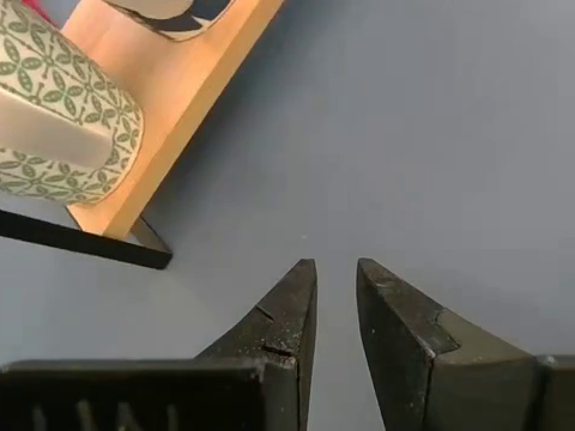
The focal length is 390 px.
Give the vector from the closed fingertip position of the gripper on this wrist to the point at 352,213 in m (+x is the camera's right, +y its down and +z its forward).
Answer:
(0.012, -0.019, 0.061)

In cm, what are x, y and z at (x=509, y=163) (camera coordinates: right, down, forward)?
(8.2, -1.9, 13.9)

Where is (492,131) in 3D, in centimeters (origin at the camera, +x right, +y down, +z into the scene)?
(8.0, -3.3, 14.6)

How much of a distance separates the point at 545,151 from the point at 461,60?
5.6 cm

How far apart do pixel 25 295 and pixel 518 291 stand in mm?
346

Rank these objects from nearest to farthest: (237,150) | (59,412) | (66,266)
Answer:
(59,412) < (237,150) < (66,266)

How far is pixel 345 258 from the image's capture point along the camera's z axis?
16.5cm

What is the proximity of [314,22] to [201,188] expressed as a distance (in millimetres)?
117

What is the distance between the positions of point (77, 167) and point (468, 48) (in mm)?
178

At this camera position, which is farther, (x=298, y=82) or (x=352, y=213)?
(x=298, y=82)

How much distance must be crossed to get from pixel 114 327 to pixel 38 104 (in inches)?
5.44

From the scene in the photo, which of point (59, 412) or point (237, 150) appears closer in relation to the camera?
point (59, 412)

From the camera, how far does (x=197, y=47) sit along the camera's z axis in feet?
0.62

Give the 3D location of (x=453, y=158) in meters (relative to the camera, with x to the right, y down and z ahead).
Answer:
(0.066, -0.023, 0.152)

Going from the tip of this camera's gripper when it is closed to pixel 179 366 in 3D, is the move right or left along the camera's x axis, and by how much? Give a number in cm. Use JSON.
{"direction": "left", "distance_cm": 2.6}

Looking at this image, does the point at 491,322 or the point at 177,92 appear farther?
the point at 177,92

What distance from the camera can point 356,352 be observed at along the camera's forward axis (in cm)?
14.9

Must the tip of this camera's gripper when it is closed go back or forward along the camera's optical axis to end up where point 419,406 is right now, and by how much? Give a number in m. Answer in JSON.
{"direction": "back", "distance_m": 0.043}

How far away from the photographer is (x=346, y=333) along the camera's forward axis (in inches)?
6.06

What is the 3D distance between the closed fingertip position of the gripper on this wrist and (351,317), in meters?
0.05

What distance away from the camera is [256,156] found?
216 mm

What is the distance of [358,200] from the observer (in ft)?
0.56

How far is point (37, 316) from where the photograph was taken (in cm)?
29.5

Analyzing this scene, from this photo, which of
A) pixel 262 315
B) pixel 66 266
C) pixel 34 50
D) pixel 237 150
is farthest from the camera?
pixel 66 266

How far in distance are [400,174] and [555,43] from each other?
7.6cm

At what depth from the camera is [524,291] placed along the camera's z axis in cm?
12.3

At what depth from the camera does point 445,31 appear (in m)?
0.17
